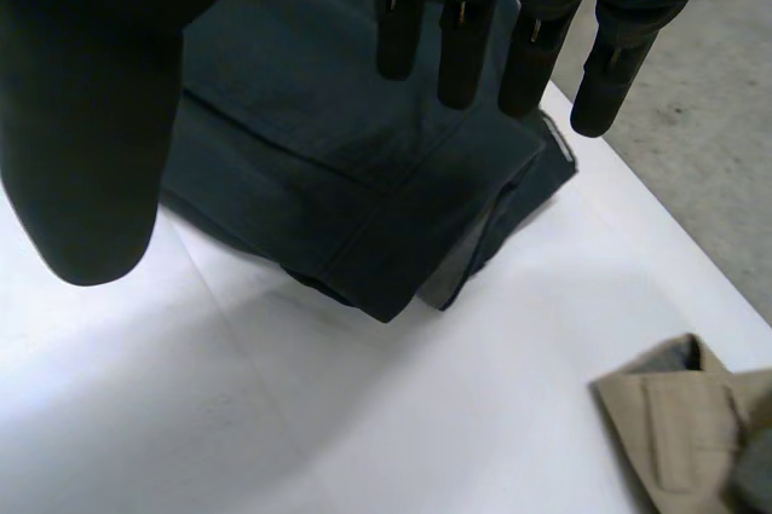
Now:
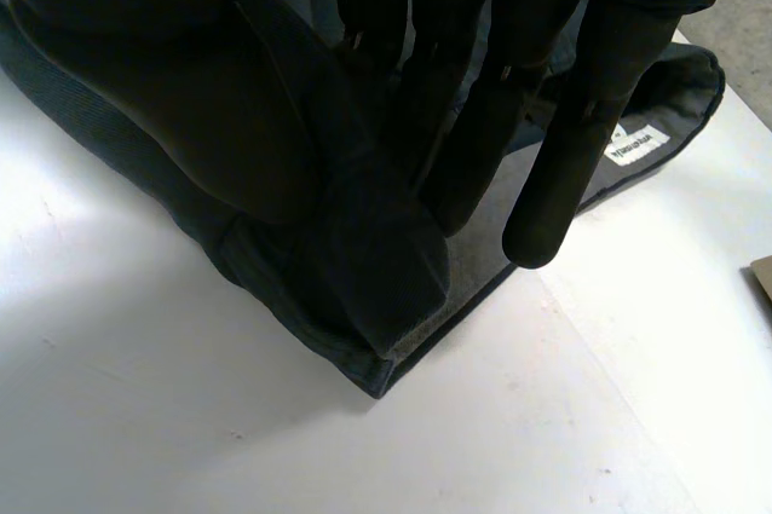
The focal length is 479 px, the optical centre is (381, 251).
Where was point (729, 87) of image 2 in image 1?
[614, 156]
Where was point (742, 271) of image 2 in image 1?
[589, 387]
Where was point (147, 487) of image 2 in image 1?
out of view
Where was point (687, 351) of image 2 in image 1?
out of view
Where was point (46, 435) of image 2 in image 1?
out of view
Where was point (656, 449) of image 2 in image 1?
out of view
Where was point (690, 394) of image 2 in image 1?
out of view
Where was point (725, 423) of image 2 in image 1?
out of view
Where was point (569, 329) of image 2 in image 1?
out of view
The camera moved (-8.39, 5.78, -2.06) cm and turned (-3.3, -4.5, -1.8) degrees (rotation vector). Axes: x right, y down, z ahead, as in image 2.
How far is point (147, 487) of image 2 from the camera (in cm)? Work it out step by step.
Same point in image 1: out of view, so can't triangulate
Estimated depth ≈ 10.8 cm
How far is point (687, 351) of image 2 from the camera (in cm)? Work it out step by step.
Same point in image 1: out of view, so can't triangulate
Estimated depth ≈ 22.9 cm
